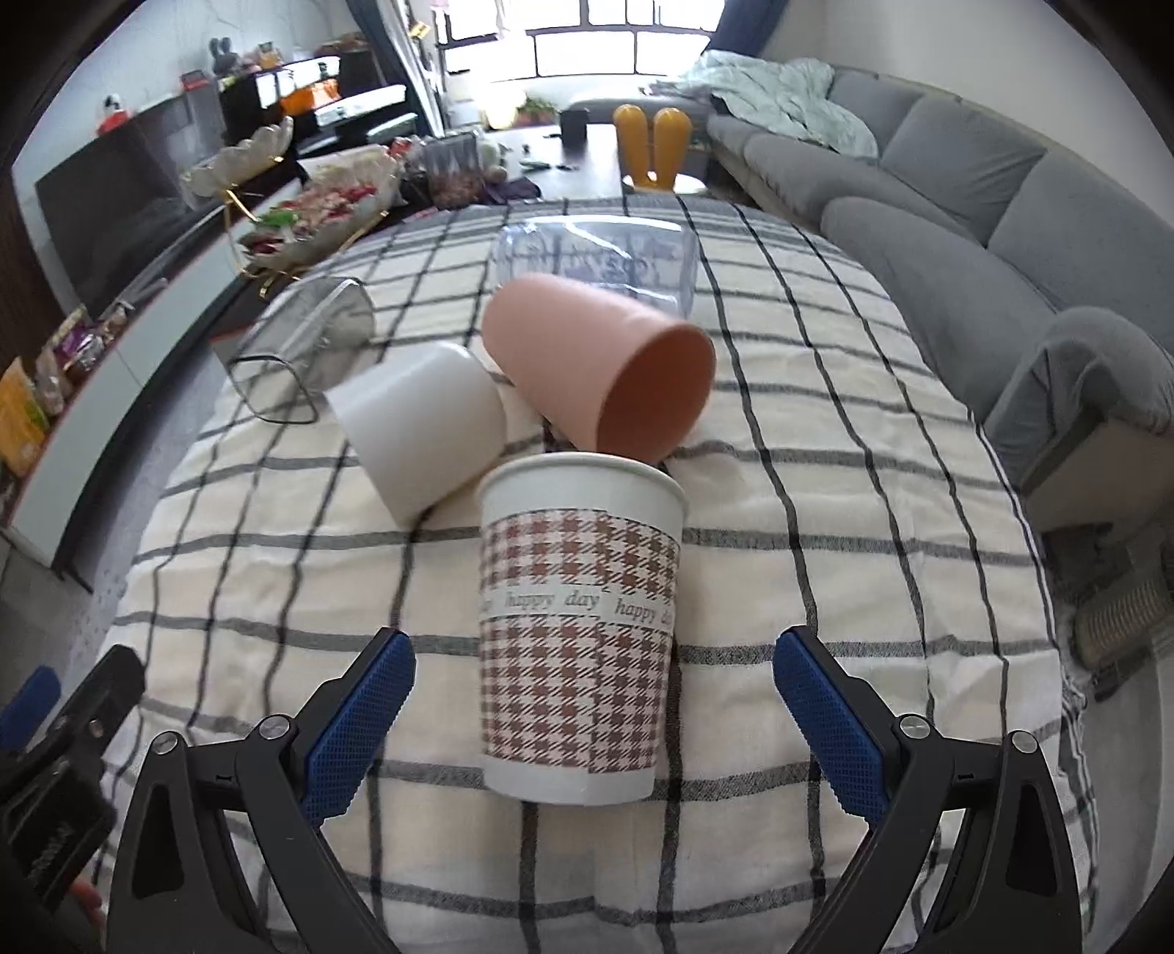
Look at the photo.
Q: If the wrist camera rolled 180 degrees about its lens axis, on which side of the pink cup @ (617, 372) would the white cup @ (422, 419) appear, left or right?
A: right
Q: Starting at the white cup @ (422, 419) and applying the offset to the pink cup @ (617, 372) twice, on which side of the pink cup @ (617, 372) do you land, right or left?
A: right
